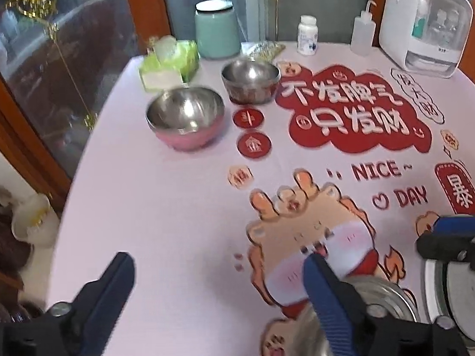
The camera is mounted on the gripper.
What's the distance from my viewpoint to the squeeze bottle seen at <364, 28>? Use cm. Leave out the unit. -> 52.8
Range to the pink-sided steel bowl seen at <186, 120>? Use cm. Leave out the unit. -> 42.5
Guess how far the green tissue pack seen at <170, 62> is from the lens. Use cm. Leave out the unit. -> 50.9
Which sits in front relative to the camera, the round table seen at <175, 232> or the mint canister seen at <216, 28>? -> round table
